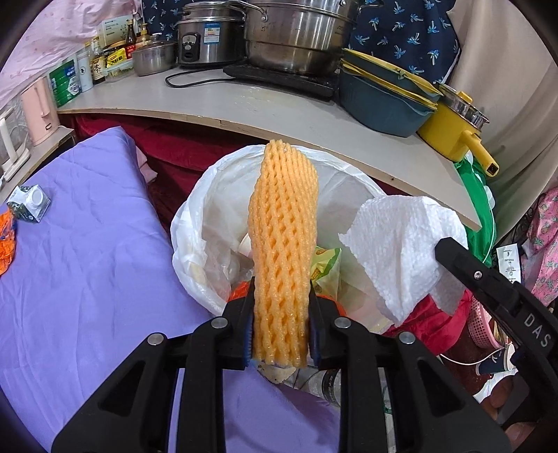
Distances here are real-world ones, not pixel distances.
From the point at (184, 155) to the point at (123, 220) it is 28 cm.
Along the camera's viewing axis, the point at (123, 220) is 21 cm out.
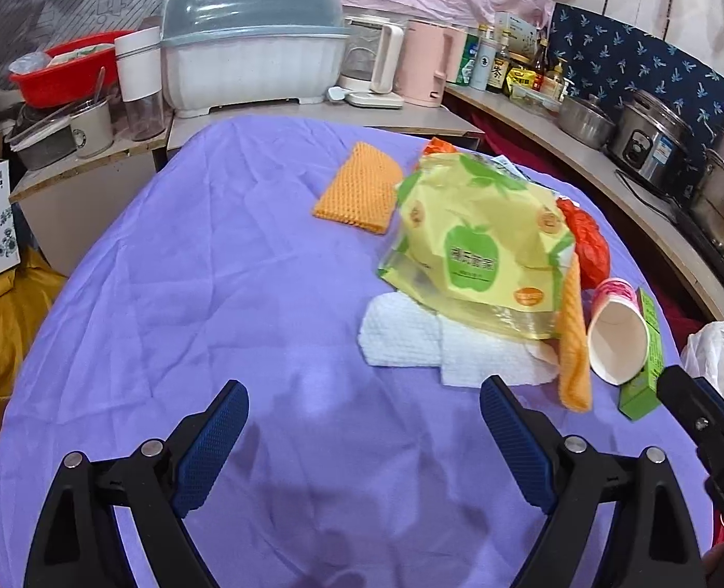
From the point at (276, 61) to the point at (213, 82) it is 13 cm.
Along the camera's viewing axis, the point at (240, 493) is 13 cm out.
